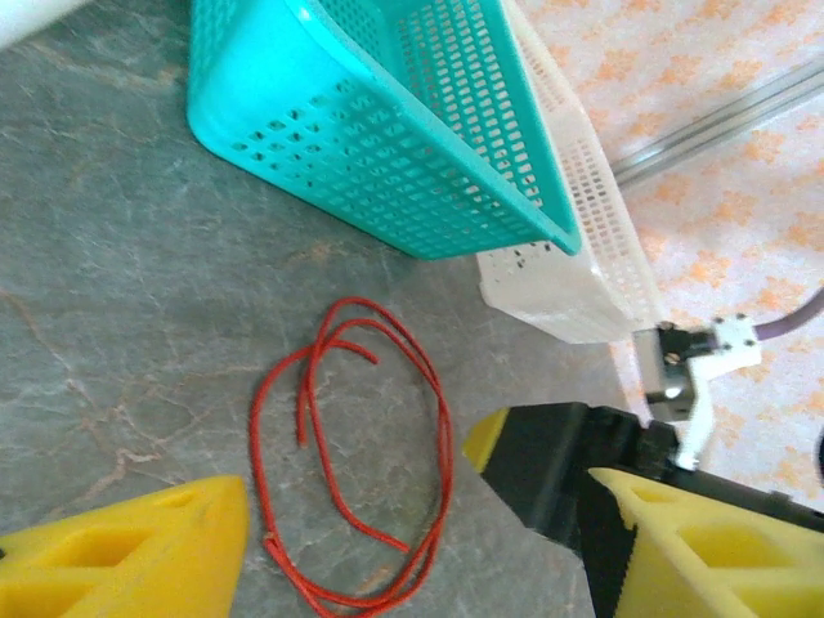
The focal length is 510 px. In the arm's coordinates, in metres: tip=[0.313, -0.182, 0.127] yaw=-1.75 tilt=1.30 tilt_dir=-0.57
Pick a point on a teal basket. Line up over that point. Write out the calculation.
Teal basket: at (390, 112)
Spot straight below the gripper: (109, 570)
Gap right in the image ≈ 0.009 m
Gap up in the image ≈ 0.154 m
Image right, in the arm's axes = (cos(yaw), sin(yaw)) = (cos(-1.75), sin(-1.75)) = (-0.178, -0.984)
Image up, in the arm's axes = (-sin(yaw), cos(yaw)) = (0.984, -0.178)
Move = gap right × image right + gap up × image up = 0.009 × (-0.178, -0.984) + 0.154 × (0.984, -0.178) = (0.150, -0.036) m
New position = tip + move = (0.313, -0.182) + (0.150, -0.036) = (0.463, -0.218) m
Distance to move = √(0.150² + (-0.036)²) = 0.154 m
Lined up before moving (within 0.02 m)? 0.154 ≥ 0.02, so no
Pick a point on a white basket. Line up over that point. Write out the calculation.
White basket: at (594, 296)
Spot straight below the gripper: (109, 570)
Gap right in the image ≈ 0.238 m
Gap up in the image ≈ 0.204 m
Image right, in the arm's axes = (cos(yaw), sin(yaw)) = (cos(-1.75), sin(-1.75)) = (-0.178, -0.984)
Image up, in the arm's axes = (-sin(yaw), cos(yaw)) = (0.984, -0.178)
Move = gap right × image right + gap up × image up = 0.238 × (-0.178, -0.984) + 0.204 × (0.984, -0.178) = (0.158, -0.271) m
New position = tip + move = (0.313, -0.182) + (0.158, -0.271) = (0.471, -0.453) m
Distance to move = √(0.158² + (-0.271)²) = 0.314 m
Lined up before moving (within 0.02 m)? 0.314 ≥ 0.02, so no
